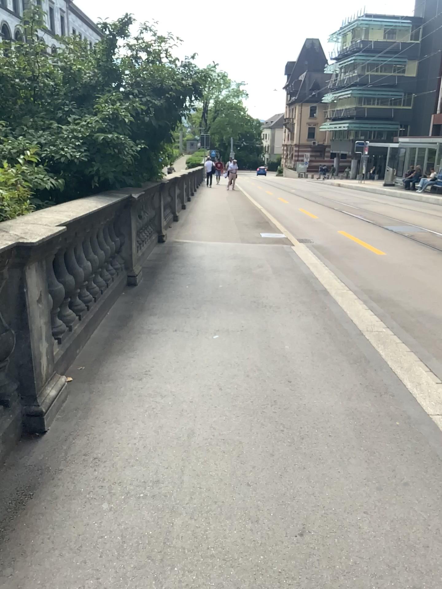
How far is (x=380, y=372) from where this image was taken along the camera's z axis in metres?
3.65

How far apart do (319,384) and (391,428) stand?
0.64 meters

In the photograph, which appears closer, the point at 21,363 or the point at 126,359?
the point at 21,363

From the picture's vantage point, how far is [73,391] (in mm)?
3068

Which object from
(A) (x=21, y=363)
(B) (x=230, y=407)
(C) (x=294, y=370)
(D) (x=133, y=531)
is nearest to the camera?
(D) (x=133, y=531)

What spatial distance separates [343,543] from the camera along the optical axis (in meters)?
1.96

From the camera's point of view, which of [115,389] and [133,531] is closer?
[133,531]

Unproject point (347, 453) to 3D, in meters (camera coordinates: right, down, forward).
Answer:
(0.67, 0.87, 2.59)

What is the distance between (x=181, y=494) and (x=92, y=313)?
205 cm

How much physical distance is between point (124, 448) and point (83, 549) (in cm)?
68

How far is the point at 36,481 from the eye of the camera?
2.25 metres

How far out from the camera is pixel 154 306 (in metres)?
4.90

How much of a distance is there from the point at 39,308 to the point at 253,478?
1400 mm

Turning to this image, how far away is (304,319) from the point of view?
458 cm

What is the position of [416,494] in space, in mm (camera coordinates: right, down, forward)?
(911, 958, 2270)

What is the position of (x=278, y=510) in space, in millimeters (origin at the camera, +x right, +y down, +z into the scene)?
(253, 965, 2121)

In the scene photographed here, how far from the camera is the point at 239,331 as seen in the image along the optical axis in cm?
427

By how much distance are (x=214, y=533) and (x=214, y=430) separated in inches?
31.9

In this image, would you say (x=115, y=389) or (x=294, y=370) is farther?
(x=294, y=370)

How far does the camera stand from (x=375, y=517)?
6.93ft

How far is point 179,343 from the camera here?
13.2ft

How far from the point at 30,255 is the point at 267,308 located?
2.86 metres

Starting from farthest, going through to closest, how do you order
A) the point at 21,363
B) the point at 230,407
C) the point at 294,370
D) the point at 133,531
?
the point at 294,370 → the point at 230,407 → the point at 21,363 → the point at 133,531
